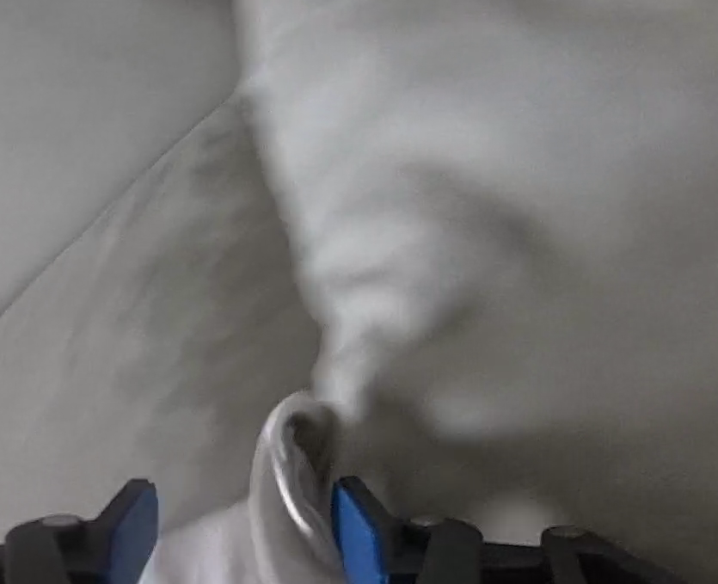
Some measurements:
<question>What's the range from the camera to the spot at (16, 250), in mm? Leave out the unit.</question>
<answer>474</answer>
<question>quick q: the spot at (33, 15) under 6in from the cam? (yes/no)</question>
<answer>No.</answer>
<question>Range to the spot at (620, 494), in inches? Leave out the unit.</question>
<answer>3.9</answer>
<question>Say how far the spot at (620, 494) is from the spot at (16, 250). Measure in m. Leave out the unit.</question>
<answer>0.499</answer>
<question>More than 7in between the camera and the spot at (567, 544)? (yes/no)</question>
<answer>No.</answer>
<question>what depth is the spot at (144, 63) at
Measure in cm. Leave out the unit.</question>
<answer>40.0</answer>
